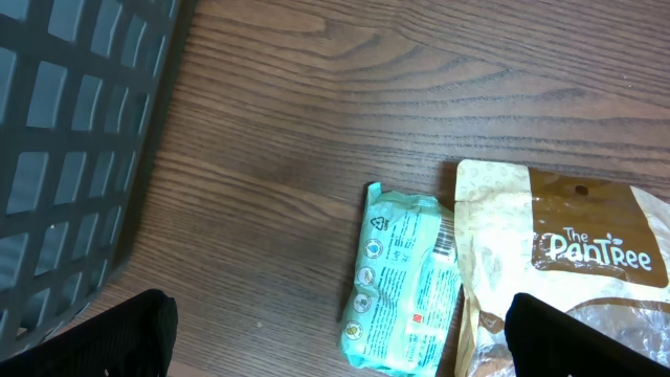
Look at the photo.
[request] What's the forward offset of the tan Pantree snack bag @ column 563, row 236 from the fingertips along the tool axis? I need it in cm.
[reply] 9.1 centimeters forward.
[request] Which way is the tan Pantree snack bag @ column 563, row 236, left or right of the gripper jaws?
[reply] Easy: right.
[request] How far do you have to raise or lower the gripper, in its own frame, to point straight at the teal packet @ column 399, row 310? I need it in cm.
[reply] You'd move 10.0 centimeters down.
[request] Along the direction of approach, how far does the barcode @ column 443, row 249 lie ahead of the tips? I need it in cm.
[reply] 11.5 centimeters from the fingertips.
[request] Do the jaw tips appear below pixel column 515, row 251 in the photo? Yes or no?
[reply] Yes.
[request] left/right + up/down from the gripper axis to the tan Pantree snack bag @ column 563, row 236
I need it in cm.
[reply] It's 13.1 centimeters right and 3.7 centimeters down.
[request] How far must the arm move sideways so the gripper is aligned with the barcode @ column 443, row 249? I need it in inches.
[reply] Approximately 2.8 inches right.
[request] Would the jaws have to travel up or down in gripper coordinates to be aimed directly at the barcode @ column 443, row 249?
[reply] Go down.
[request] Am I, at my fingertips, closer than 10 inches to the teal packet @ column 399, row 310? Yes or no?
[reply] yes
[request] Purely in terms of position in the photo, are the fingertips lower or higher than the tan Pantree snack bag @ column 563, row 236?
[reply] The fingertips are lower in the photo.
